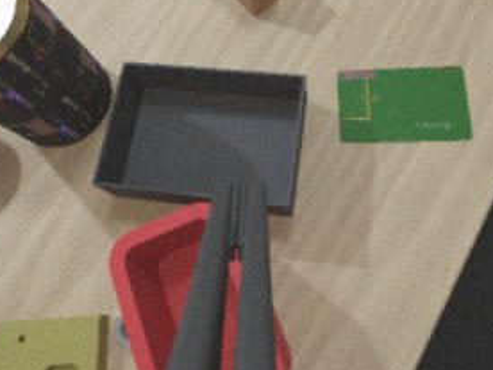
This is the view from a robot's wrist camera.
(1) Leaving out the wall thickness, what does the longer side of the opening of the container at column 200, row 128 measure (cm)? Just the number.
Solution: 11.6
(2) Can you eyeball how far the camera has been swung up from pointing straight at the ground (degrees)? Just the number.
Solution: 16
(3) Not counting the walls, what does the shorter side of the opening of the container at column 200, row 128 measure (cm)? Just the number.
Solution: 7.9
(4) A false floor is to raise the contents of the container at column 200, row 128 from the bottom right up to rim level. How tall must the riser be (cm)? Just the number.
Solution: 3.5
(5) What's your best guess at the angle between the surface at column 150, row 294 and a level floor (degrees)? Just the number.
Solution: 90
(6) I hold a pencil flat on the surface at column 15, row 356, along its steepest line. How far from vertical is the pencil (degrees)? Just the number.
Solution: 90
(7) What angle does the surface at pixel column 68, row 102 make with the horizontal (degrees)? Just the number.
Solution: 90
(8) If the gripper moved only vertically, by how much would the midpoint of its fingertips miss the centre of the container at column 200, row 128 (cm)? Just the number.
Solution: 7.4
